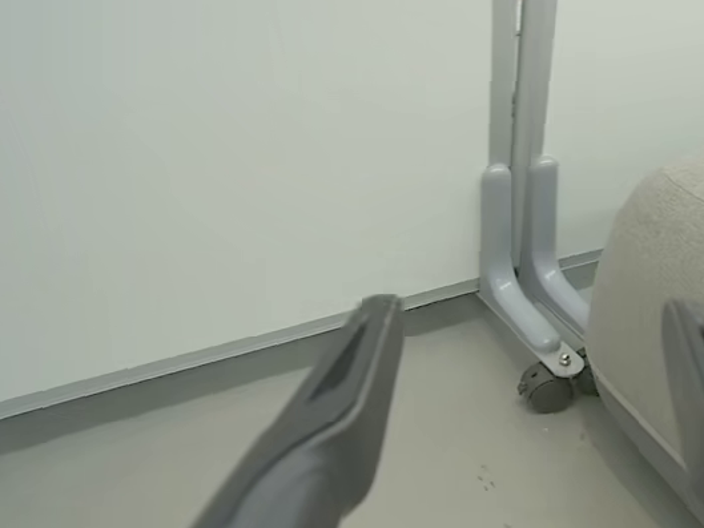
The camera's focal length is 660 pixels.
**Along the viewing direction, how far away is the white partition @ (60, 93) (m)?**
approx. 0.613 meters

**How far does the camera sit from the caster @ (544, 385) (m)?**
approx. 0.724 meters

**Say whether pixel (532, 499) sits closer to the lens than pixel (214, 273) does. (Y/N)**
Y

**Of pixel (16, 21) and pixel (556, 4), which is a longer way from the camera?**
pixel (556, 4)

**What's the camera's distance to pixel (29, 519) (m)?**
approx. 0.696 meters

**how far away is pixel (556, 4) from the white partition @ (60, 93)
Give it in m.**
approx. 0.497 meters

